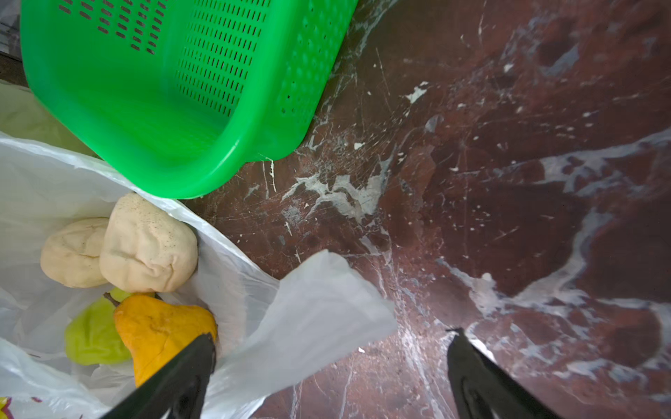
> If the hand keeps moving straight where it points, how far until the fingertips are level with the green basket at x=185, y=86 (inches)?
9 in
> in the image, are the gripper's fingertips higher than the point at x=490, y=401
yes
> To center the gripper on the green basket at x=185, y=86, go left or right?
left
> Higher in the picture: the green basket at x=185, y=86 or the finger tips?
the green basket at x=185, y=86
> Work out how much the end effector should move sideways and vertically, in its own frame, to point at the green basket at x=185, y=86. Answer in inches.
left 6 in, then up 3 in
